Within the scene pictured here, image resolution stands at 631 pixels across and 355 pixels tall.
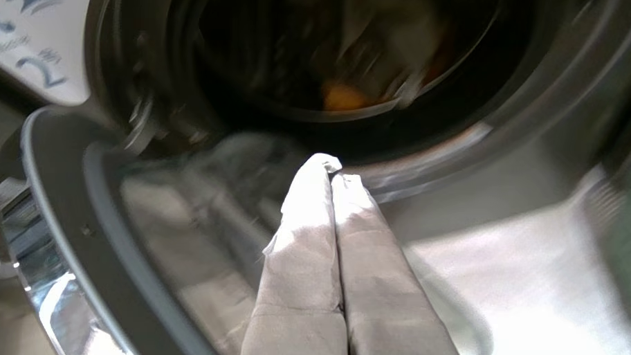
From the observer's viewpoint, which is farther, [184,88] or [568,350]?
[568,350]

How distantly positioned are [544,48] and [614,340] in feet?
1.86

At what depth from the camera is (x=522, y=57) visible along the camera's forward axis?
0.58 meters

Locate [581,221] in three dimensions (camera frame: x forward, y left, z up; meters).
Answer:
(0.899, -0.514, -0.087)

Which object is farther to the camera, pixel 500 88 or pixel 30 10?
pixel 500 88

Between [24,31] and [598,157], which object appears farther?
[598,157]

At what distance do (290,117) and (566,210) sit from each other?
590 mm

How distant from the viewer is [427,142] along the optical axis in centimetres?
68.8

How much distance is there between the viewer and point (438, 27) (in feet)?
2.23

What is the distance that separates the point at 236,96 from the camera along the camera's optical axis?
0.65 meters

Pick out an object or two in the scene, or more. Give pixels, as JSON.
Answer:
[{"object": "open door", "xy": [74, 241]}, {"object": "drum", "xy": [279, 44]}]

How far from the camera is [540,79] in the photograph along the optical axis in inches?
23.43

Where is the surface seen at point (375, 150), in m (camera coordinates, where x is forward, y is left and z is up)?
(0.705, -0.091, 0.040)

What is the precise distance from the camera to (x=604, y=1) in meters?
0.49

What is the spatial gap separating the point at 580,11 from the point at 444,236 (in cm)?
56.3

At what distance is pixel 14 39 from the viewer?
35.0cm

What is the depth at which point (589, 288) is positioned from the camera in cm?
85.0

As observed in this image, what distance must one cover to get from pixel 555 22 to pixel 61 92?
521mm
